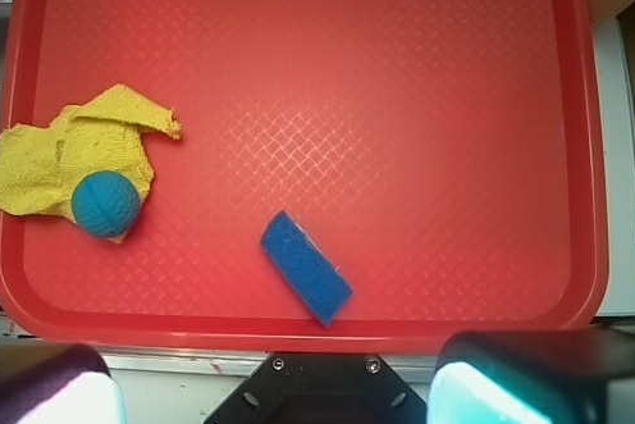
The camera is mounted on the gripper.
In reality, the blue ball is 3.7 centimetres wide.
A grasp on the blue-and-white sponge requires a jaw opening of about 2.8 centimetres.
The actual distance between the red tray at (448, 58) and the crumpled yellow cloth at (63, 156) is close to 27.1 centimetres.
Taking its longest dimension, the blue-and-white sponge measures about 6.9 centimetres.
